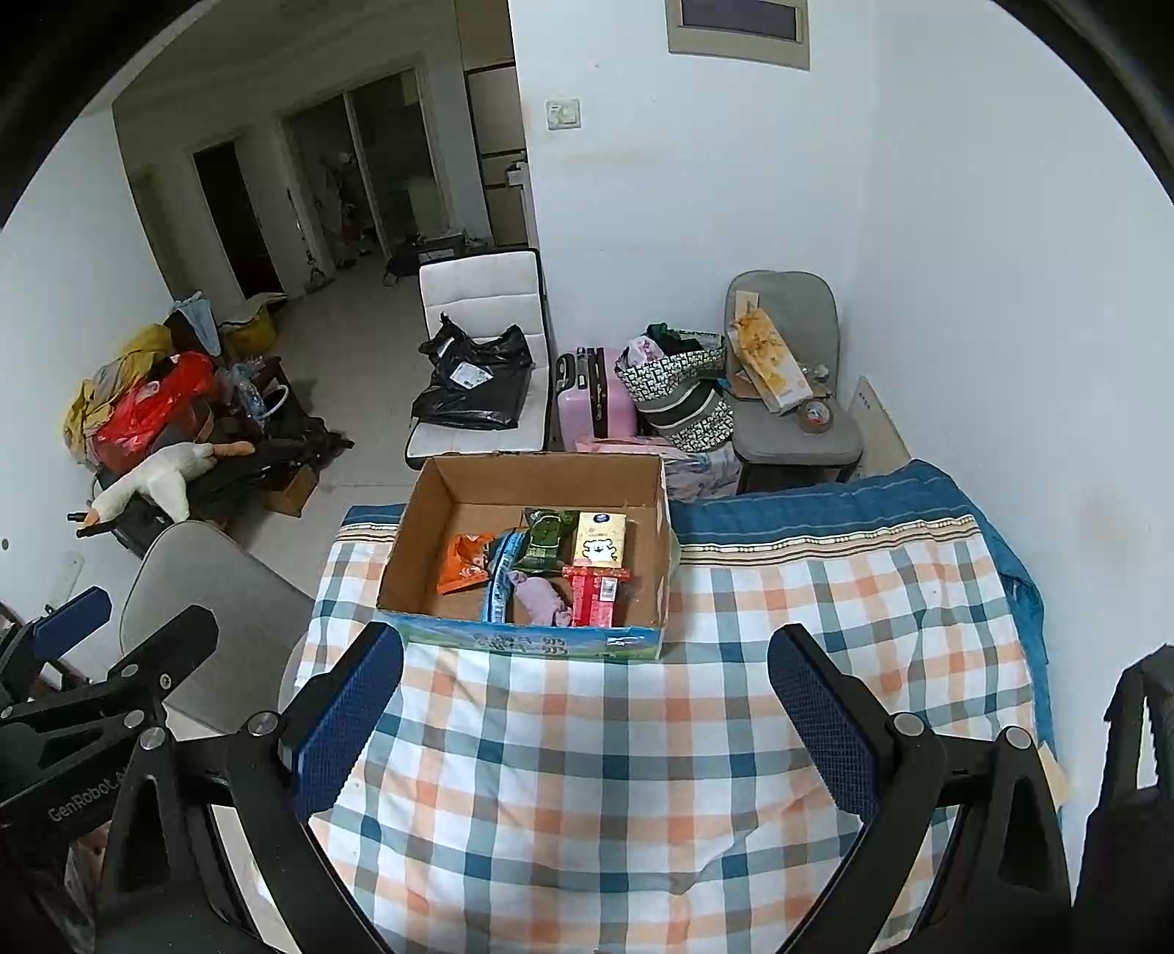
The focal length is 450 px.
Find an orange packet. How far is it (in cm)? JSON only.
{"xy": [462, 568], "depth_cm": 57.4}
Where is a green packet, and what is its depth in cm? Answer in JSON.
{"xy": [552, 528], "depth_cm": 60.3}
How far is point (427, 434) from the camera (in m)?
1.273
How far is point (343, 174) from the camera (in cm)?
330.9
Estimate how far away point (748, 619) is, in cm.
53.8
